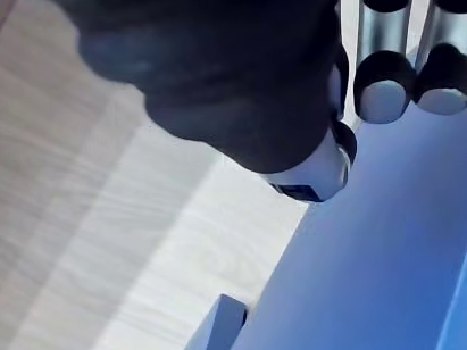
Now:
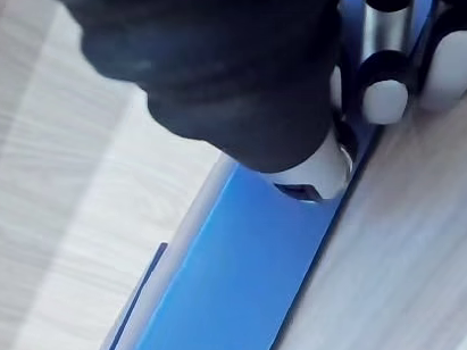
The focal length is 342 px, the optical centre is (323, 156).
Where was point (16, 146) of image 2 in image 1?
[106, 200]
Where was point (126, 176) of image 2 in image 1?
[198, 230]
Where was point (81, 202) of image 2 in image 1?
[153, 254]
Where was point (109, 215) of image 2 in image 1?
[177, 266]
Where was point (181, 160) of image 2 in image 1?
[248, 217]
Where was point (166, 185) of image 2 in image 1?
[232, 240]
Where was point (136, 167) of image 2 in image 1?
[208, 222]
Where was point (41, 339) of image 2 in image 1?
out of view
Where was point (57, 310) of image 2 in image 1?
out of view
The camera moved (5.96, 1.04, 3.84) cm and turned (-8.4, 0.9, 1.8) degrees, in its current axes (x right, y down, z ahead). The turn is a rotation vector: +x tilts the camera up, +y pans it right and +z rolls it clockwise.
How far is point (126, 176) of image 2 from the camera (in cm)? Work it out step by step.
In image 1: (198, 230)
Lens distortion: small
With the camera's turn undone = (198, 230) rotated by (8.4, -0.9, -1.8) degrees = (196, 183)
Parallax in x = 196 - 126 = 70 px
Pixels from centre = 196 - 323 = -127 px
Depth = (focal length · move right - pixels from centre · move ahead) / parallax = (342 · 5.96 - (-127) · 3.84) / 70 = (2038.32 - (-487.68)) / 70 = 2526 / 70 = 36.1 cm
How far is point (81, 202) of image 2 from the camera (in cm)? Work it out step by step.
In image 1: (153, 254)
Lens distortion: small
With the camera's turn undone = (153, 254) rotated by (8.4, -0.9, -1.8) degrees = (154, 207)
Parallax in x = 154 - 81 = 73 px
Pixels from centre = 154 - 323 = -169 px
Depth = (focal length · move right - pixels from centre · move ahead) / parallax = (342 · 5.96 - (-169) · 3.84) / 73 = (2038.32 - (-648.96)) / 73 = 2687.28 / 73 = 36.8 cm
